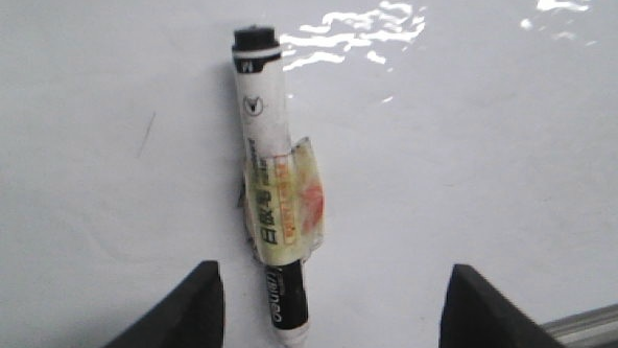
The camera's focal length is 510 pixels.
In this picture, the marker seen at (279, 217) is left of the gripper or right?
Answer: To line up with the marker seen at (279, 217), the gripper must shift left.
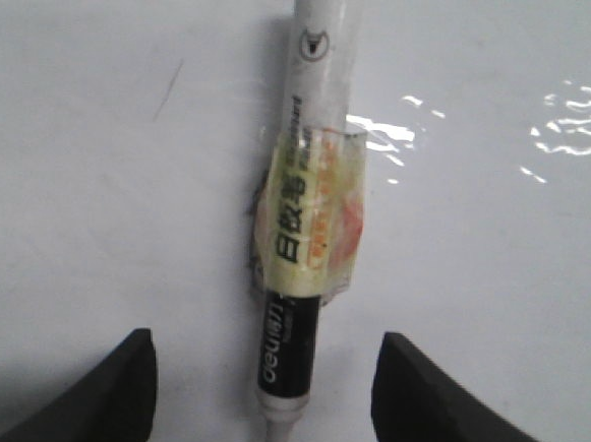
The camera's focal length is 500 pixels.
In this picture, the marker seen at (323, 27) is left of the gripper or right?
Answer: To line up with the marker seen at (323, 27), the gripper must shift right.
